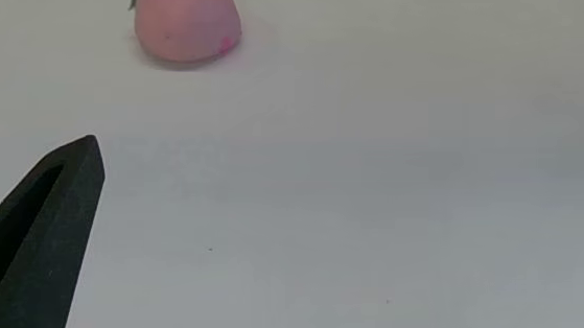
> the spot at pixel (135, 240) or the spot at pixel (262, 25) nearer to camera
the spot at pixel (135, 240)
> Need depth of the spot at pixel (163, 248) from the camera. Answer in metres.
About 0.313 m from the camera.
> i need the depth for the spot at pixel (21, 20)
Answer in metres.
Estimated at 0.448 m.
